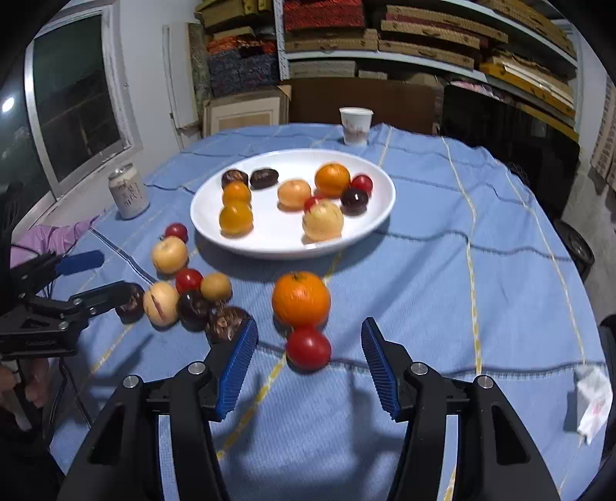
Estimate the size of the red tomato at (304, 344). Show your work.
Real size: about 3.4 cm
Edge pixels: (293, 328), (321, 369)
Apparent size = sqrt((321 - 293)^2 + (369 - 328)^2) = 50 px
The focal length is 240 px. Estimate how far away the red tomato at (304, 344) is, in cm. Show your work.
Distance = focal length * real size / apparent size = 240 * 3.4 / 50 = 16.3 cm
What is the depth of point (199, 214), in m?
0.259
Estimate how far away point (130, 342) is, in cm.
17.3
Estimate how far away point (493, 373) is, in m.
0.131
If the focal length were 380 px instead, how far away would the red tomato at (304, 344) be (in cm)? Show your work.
Distance = focal length * real size / apparent size = 380 * 3.4 / 50 = 25.8 cm
